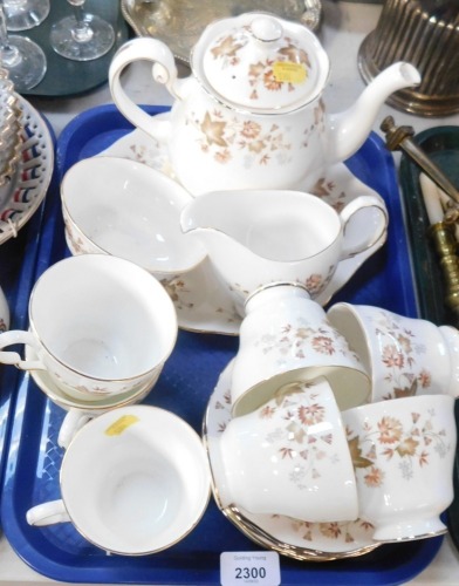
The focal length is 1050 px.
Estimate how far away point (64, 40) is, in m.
0.888
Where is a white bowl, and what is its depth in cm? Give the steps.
Location: (128, 215)
Edges: (64, 177), (203, 259)
Apparent span = √((203 − 64)² + (259 − 177)²) = 161 px
Actual span ≈ 11.6 cm
Distance = focal length × actual span ÷ apparent span = 1050 × 11.6 ÷ 161 = 75.7 cm
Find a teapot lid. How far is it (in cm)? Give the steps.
Location: (260, 63)
Edges: (191, 53), (328, 73)
Apparent span = √((328 − 191)² + (73 − 53)²) = 138 px
Actual span ≈ 9.0 cm
Distance = focal length × actual span ÷ apparent span = 1050 × 9.0 ÷ 138 = 68.5 cm
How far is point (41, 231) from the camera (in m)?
0.767
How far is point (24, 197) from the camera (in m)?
0.749
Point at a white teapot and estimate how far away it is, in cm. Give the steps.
Location: (252, 104)
Edges: (114, 97), (416, 83)
Apparent span = √((416 − 114)² + (97 − 83)²) = 302 px
Actual span ≈ 20.1 cm
Distance = focal length × actual span ÷ apparent span = 1050 × 20.1 ÷ 302 = 69.9 cm
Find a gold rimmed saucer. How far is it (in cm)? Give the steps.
Location: (280, 525)
Edges: (205, 415), (331, 558)
Apparent span = √((331 − 205)² + (558 − 415)²) = 191 px
Actual span ≈ 12.0 cm
Distance = focal length × actual span ÷ apparent span = 1050 × 12.0 ÷ 191 = 66.0 cm
